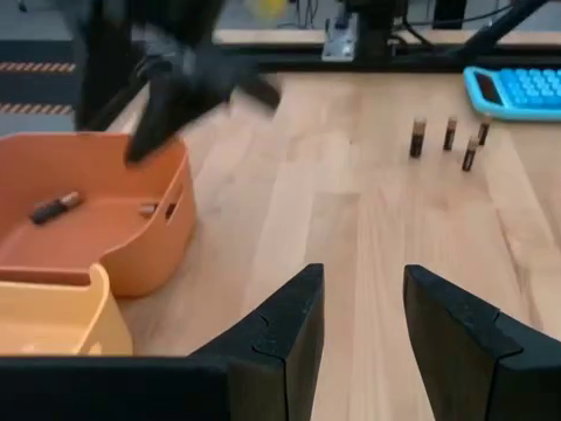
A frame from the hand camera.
**In this wrist-cam shot, is the small battery @ (454,121) on the left or the right side of the fingers?**
right

**From fingertips to the orange bin @ (30,167), what's the distance? In inches, please. No need to be exact. Number only.**
16

**Measured only along the gripper's pointing direction, how far away from the fingertips is the small battery @ (454,121)? In inches, please. No need to be exact. Number only.**
14

